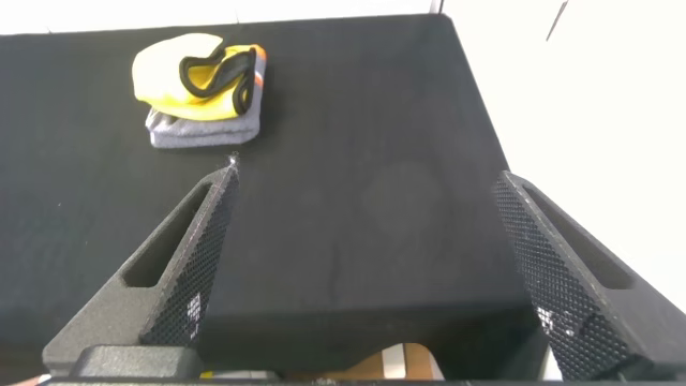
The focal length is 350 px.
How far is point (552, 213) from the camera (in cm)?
10.6
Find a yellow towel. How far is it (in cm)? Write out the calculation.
Position in the image: (194, 73)
Endpoints: (134, 62), (251, 88)
Span in the image = sqrt((251 - 134)**2 + (88 - 62)**2) = 120 px
Physical span ~ 15.7 cm
Depth = focal length * physical span / span in the image = 350 * 15.7 / 120 = 45.8 cm
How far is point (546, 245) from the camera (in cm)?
9.8
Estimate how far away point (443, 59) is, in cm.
63.2
